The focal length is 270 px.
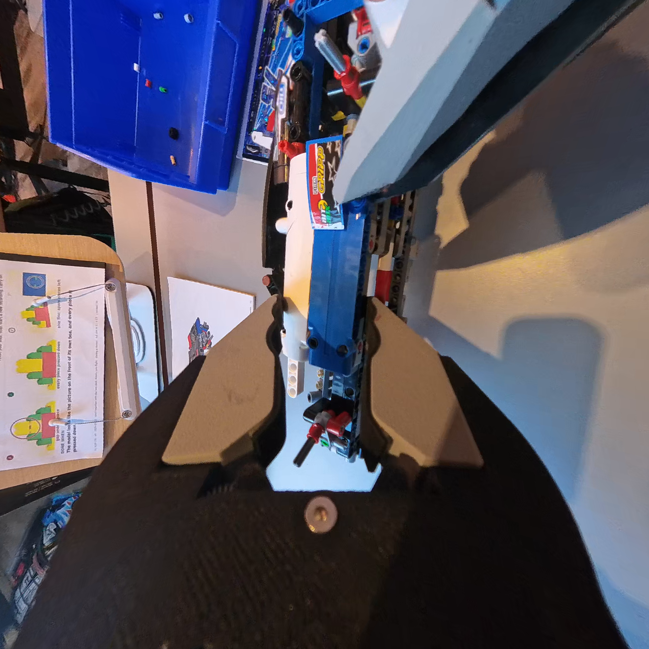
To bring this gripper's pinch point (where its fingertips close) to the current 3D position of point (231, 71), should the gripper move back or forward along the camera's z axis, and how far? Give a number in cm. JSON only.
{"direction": "forward", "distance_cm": 11.2}

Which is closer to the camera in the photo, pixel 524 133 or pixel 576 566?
pixel 576 566

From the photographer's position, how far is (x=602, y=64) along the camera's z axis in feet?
0.48

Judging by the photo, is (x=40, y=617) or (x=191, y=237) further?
(x=191, y=237)

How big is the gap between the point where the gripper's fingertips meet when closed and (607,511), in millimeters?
215

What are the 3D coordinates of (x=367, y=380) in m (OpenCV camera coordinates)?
(0.013, 0.018, 0.085)

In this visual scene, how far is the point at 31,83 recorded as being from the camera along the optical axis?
2872mm

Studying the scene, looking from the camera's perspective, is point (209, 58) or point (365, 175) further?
point (209, 58)

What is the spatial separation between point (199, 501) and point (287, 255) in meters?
0.11

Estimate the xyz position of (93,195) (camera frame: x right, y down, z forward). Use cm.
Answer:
(-165.4, -92.4, 194.7)

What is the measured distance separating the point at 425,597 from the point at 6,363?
545mm

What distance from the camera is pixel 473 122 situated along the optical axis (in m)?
0.09

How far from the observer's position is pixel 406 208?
16.4cm

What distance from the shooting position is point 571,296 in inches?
6.44

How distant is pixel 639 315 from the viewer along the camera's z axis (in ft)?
0.49

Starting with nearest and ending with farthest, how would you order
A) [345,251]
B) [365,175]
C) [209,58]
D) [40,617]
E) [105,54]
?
[40,617] < [365,175] < [345,251] < [209,58] < [105,54]

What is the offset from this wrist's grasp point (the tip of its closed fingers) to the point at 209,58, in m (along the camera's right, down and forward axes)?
(-0.104, -0.227, 0.095)

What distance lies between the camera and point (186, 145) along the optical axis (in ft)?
1.21

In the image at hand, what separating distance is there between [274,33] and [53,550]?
0.75 m

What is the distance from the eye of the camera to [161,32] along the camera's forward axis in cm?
36.6

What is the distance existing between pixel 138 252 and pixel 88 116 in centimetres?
19.8

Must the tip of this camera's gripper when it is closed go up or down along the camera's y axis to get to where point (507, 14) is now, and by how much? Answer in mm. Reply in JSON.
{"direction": "up", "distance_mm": 39}

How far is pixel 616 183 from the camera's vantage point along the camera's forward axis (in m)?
0.15

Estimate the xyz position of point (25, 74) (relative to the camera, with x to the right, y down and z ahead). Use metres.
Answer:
(-3.217, -2.686, 2.930)

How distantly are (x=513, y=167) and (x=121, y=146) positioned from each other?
55.0 cm

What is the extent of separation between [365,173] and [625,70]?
0.17 meters

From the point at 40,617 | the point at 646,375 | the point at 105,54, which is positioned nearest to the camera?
the point at 40,617
